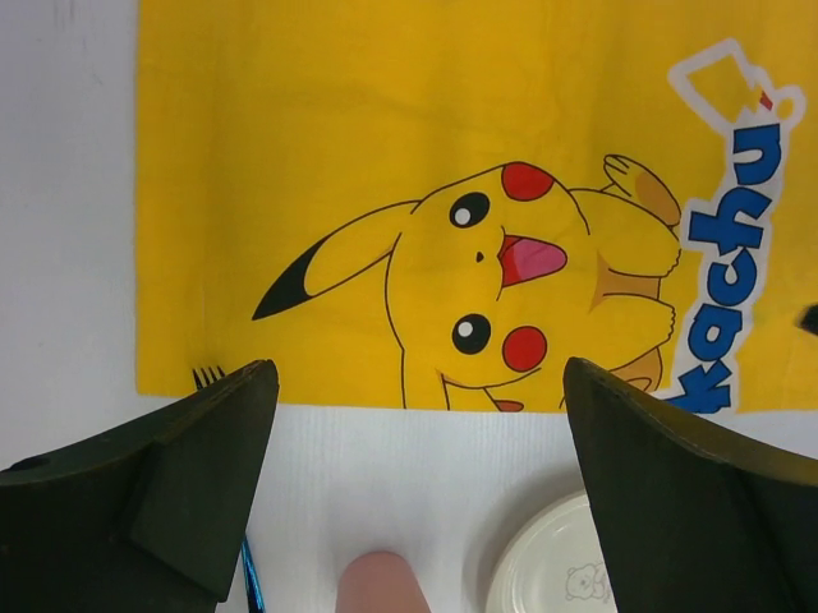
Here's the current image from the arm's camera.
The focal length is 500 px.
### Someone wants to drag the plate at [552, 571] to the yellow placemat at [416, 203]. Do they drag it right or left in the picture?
left

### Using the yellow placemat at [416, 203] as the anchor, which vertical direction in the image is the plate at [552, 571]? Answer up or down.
down

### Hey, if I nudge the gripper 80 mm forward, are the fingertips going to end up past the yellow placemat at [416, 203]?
no

